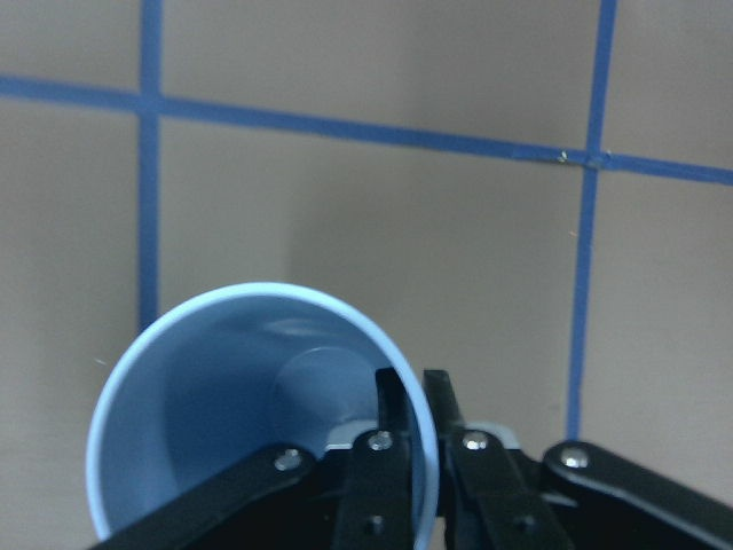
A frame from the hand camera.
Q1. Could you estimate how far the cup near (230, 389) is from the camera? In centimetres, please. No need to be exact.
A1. 20 centimetres.

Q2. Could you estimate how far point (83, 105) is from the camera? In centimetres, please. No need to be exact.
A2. 25 centimetres.

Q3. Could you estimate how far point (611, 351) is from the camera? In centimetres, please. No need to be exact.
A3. 33 centimetres.

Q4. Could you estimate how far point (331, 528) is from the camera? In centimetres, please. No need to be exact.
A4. 11 centimetres.

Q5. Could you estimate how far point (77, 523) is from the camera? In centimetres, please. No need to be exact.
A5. 26 centimetres.

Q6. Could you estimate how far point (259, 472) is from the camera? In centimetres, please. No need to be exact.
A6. 11 centimetres.

